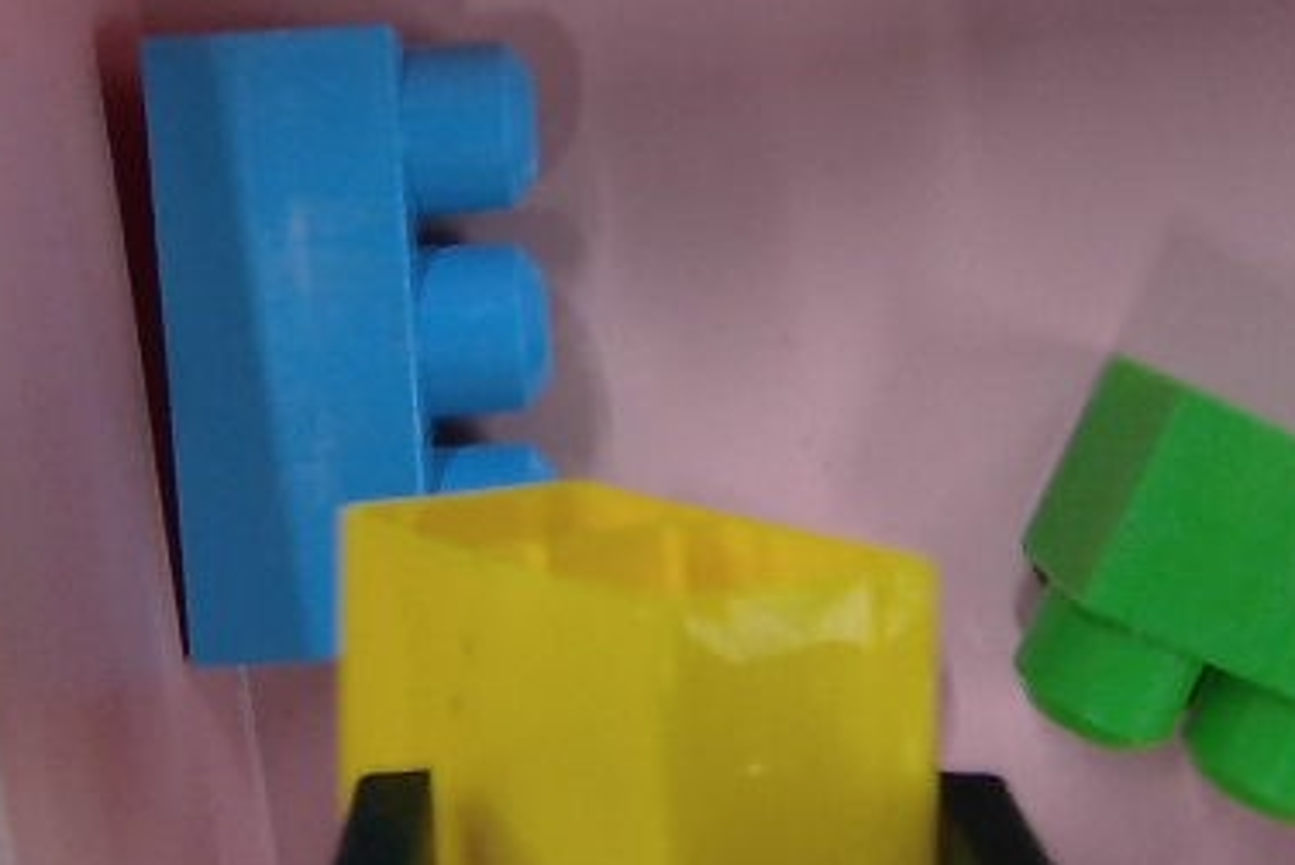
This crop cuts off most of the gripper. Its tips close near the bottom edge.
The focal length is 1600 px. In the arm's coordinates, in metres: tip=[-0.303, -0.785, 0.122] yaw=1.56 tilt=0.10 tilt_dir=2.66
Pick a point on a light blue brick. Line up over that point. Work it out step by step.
Light blue brick: at (297, 339)
Where the gripper would land: (701, 848)
Gap right in the image ≈ -0.051 m
Gap up in the image ≈ 0.047 m
Image right, in the arm's axes = (cos(yaw), sin(yaw)) = (cos(1.56), sin(1.56)) = (0.011, 1.000)
Image up, in the arm's axes = (-sin(yaw), cos(yaw)) = (-1.000, 0.011)
Move = gap right * image right + gap up * image up = -0.051 * (0.011, 1.000) + 0.047 * (-1.000, 0.011) = (-0.048, -0.050) m
New position = tip + move = (-0.303, -0.785) + (-0.048, -0.050) = (-0.351, -0.835) m
Length of the move = sqrt((-0.048)^2 + (-0.050)^2) = 0.069 m
Lined up to begin with (within 0.02 m)? 0.069 >= 0.02, so no
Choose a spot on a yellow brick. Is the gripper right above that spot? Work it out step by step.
Yellow brick: at (638, 766)
Where the gripper would land: (701, 848)
Gap right in the image ≈ -0.008 m
Gap up in the image ≈ 0.018 m
Image right, in the arm's axes = (cos(yaw), sin(yaw)) = (cos(1.56), sin(1.56)) = (0.011, 1.000)
Image up, in the arm's axes = (-sin(yaw), cos(yaw)) = (-1.000, 0.011)
Move = gap right * image right + gap up * image up = -0.008 * (0.011, 1.000) + 0.018 * (-1.000, 0.011) = (-0.018, -0.008) m
New position = tip + move = (-0.303, -0.785) + (-0.018, -0.008) = (-0.321, -0.793) m
Length of the move = sqrt((-0.018)^2 + (-0.008)^2) = 0.01970 m
Lined up (within 0.02 m)? 0.01970 < 0.02, so yes
